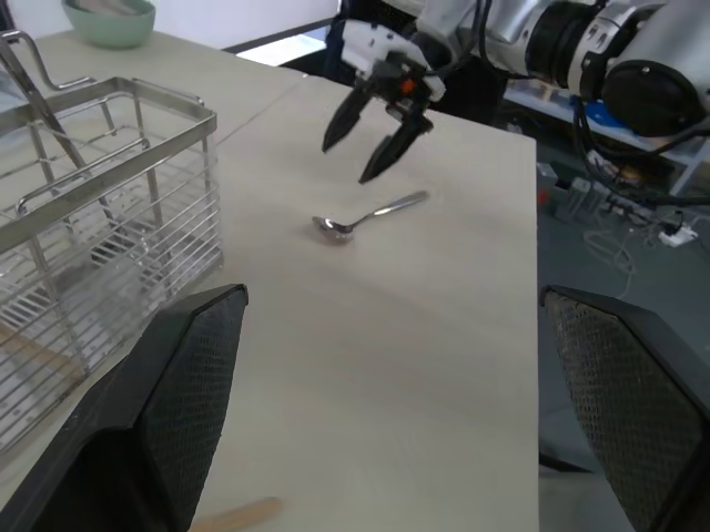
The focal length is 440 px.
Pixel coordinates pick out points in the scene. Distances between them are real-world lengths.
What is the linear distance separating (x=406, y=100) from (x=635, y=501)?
0.35m

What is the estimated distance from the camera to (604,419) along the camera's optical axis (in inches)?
3.08

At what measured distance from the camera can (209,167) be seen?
0.978 feet

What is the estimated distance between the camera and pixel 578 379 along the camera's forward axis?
8.8 cm

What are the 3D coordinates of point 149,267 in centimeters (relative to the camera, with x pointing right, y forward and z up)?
(-14.0, 29.8, 0.0)

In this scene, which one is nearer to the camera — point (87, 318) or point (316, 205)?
point (87, 318)

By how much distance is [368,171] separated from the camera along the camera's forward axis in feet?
1.31

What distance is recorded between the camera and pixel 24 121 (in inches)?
9.42

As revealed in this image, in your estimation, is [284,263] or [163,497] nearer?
[163,497]

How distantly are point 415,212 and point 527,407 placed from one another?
0.23 metres

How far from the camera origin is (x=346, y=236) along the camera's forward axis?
1.364 ft

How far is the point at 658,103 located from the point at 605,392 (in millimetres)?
300

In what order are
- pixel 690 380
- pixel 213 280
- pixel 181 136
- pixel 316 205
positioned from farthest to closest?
pixel 316 205
pixel 213 280
pixel 181 136
pixel 690 380

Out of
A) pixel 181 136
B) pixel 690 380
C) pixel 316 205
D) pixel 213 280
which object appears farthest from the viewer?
pixel 316 205

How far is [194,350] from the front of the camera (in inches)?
2.83

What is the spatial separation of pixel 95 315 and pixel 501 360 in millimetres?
288

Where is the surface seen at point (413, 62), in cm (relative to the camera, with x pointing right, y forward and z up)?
(4.7, 35.3, 16.6)

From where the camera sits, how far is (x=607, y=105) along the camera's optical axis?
327 millimetres

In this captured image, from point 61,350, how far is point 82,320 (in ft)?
0.07

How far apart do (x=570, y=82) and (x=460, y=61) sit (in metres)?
0.09

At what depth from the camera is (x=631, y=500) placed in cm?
7.1

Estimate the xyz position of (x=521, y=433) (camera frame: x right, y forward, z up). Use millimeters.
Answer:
(114, 297, -114)

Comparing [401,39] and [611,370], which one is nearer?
[611,370]
